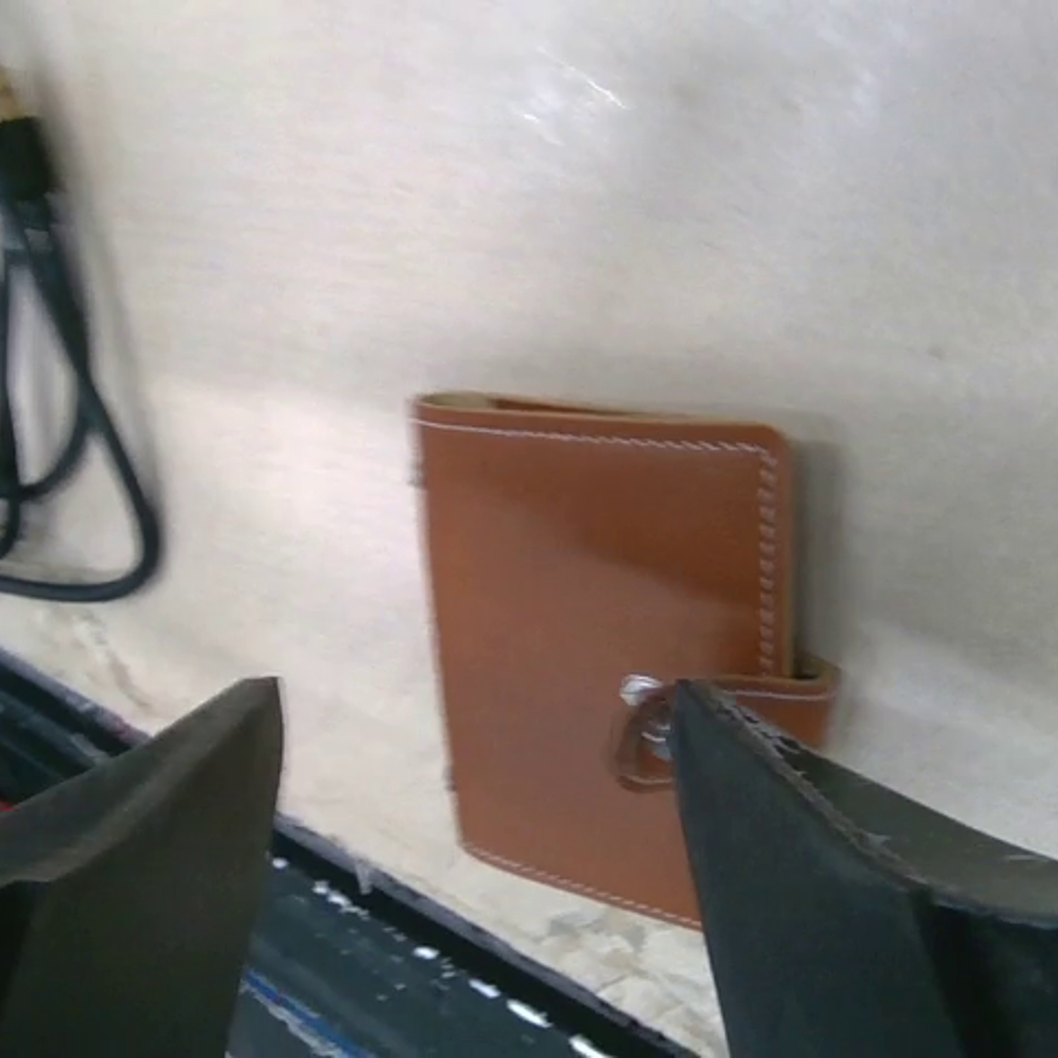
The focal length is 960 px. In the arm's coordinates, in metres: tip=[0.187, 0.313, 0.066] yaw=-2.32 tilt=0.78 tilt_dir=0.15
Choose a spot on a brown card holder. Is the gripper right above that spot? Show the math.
Brown card holder: pixel (605, 512)
Going straight down, the gripper lands at: (610, 624)
Offset right in the image ~ -0.001 m
Offset up in the image ~ 0.022 m
Image right, in the arm's axes = (cos(yaw), sin(yaw)) = (cos(-2.32), sin(-2.32)) = (-0.681, -0.732)
Image up, in the arm's axes = (-sin(yaw), cos(yaw)) = (0.732, -0.681)
Move = offset right * image right + offset up * image up = -0.001 * (-0.681, -0.732) + 0.022 * (0.732, -0.681) = (0.017, -0.014) m
Goal = tip + move = (0.187, 0.313) + (0.017, -0.014) = (0.204, 0.299) m
Distance to move = sqrt(0.017**2 + (-0.014)**2) = 0.022 m
Lined up (within 0.02 m)? 0.022 >= 0.02, so no
